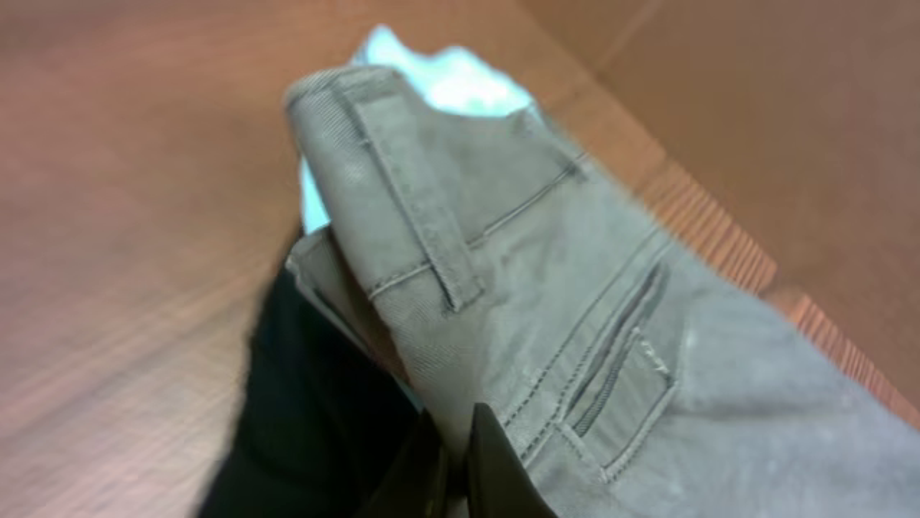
To bring the black garment located at (309, 419) to the welt pocket located at (618, 361), should the robot move it toward the left or the right side of the image? Right
Getting the welt pocket located at (618, 361) to the light blue garment located at (433, 78) means moving it which way on screen, right or left? Left
Looking at the black garment located at (309, 419), would the light blue garment located at (433, 78) have to come closer to the camera or go farther from it to end up there? Closer
After a forward step of 20 cm, would the gripper's fingertips sit short of the welt pocket located at (618, 361)? No
In the image, does the black garment located at (309, 419) appear up or down from the light blue garment located at (433, 78)? Down
